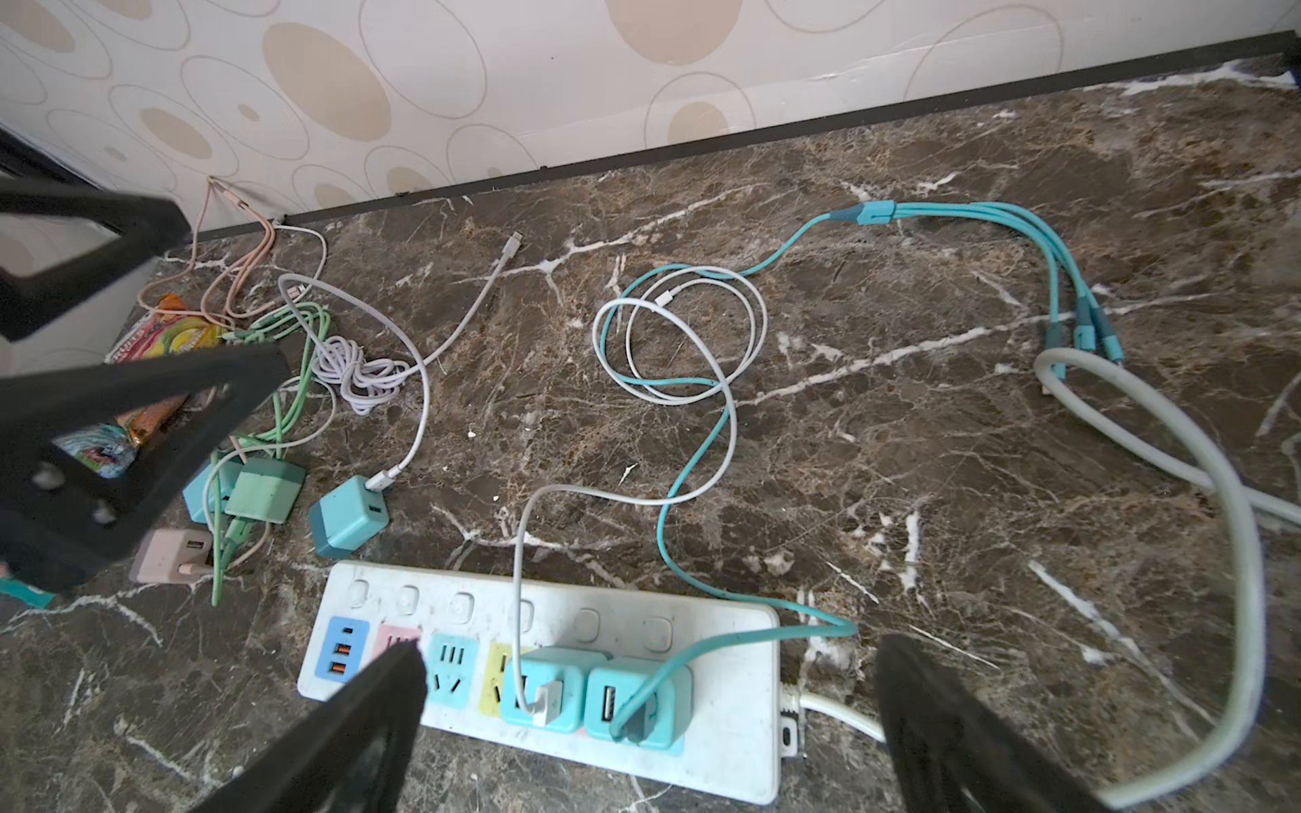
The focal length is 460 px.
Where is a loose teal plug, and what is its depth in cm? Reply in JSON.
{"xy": [347, 517], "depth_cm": 33.2}
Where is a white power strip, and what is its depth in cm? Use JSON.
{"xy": [732, 676], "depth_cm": 22.4}
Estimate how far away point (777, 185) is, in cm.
35.8
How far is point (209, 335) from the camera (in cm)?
47.3
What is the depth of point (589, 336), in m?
0.360
